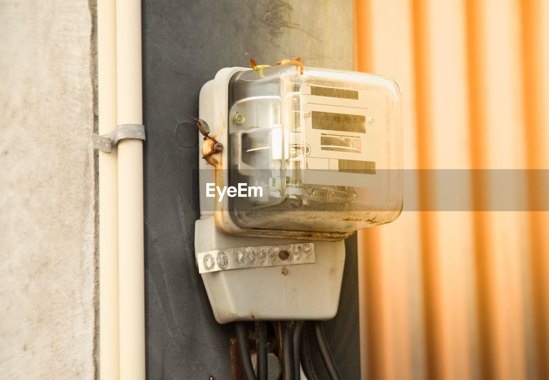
- the metal seal strip at (x=256, y=257) depth from viewpoint: 54.3 centimetres
- viewer distance to the meter base box: 54.7 centimetres
- the white plastic meter housing depth estimate: 50.2 centimetres
- the metal pipe clamp bracket at (x=118, y=136) depth (from camera): 52.6 centimetres
- the surface at (x=64, y=44) distance from viewpoint: 54.1 centimetres
